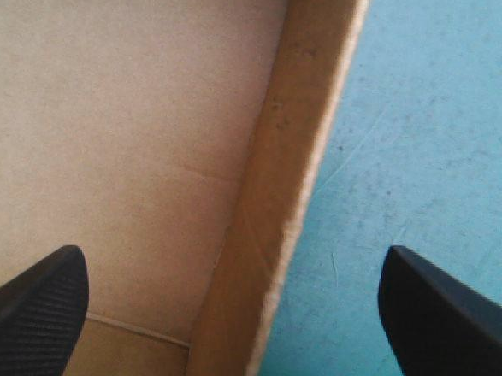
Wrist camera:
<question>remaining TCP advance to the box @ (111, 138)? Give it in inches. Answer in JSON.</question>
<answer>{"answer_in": 3.5}</answer>
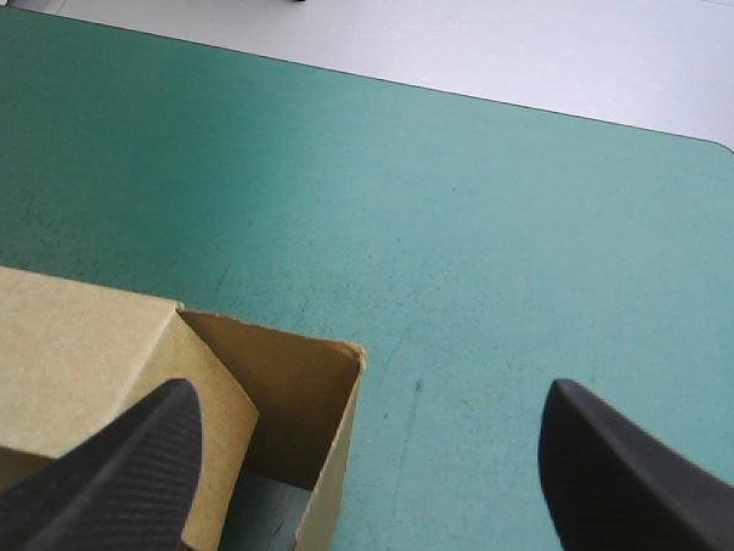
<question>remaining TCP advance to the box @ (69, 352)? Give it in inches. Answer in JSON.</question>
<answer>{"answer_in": 5.4}</answer>
